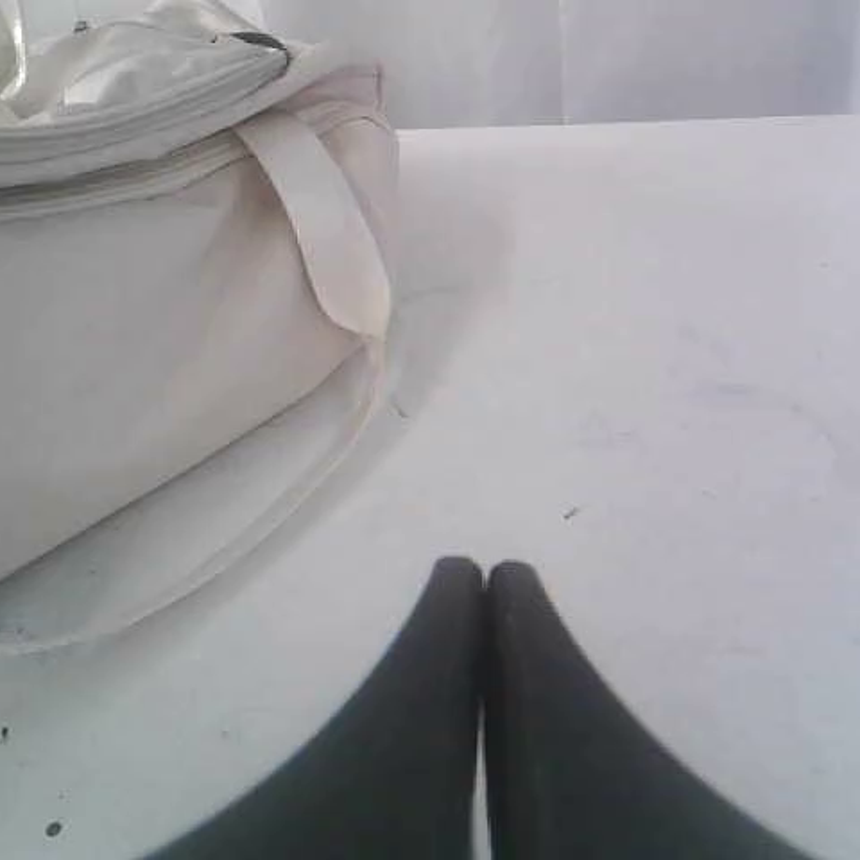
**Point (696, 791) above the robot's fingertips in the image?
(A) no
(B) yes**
(A) no

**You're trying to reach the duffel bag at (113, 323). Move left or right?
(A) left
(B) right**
(A) left

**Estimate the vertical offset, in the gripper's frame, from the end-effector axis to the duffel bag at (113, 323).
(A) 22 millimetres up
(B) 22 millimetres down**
(B) 22 millimetres down

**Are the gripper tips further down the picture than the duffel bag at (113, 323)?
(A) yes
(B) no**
(A) yes

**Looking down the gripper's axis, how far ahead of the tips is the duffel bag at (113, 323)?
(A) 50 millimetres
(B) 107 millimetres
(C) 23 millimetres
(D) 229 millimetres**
(D) 229 millimetres

